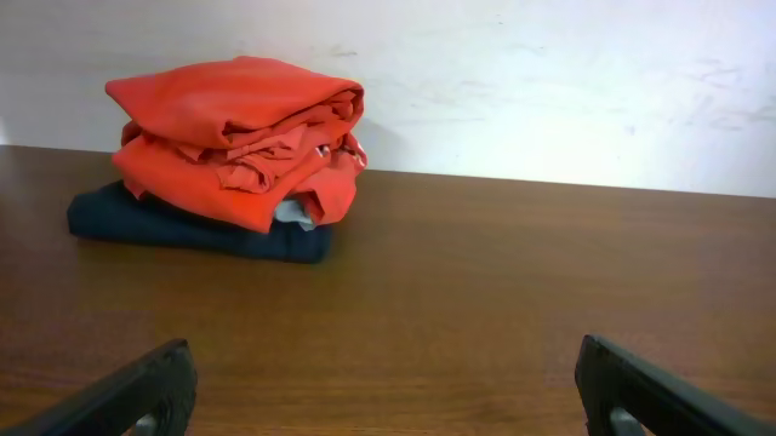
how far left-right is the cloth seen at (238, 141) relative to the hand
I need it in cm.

13 centimeters to the left.

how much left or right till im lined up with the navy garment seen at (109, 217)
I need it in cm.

28 centimeters to the left.

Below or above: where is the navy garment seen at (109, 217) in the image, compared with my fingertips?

Above.

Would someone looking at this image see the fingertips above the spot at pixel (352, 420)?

Yes.

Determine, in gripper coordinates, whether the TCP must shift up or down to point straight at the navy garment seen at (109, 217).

Down.

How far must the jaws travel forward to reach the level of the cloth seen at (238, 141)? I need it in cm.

27 centimeters.

